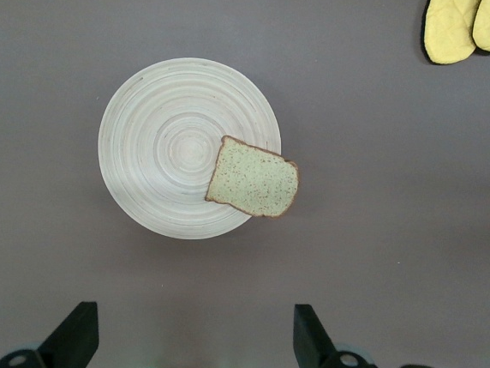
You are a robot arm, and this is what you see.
Forward gap along the tool axis between gripper tips and the plate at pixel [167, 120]? A rough figure will do.
Answer: 16 inches
tool tip to the crust, distance please
A rough figure will do.
Answer: 16 inches
You're looking through the wrist camera. How would you move to aim straight at the plate? A rough figure will do.
Answer: left: 3 inches; up: 5 inches
After a 30 inches push forward along its pointing axis, is the end effector still shy of the bread at pixel [254, 180]?
Answer: no
Is the pointing axis of your fingers within 1.3 inches of the bread at pixel [254, 180]?
Answer: no
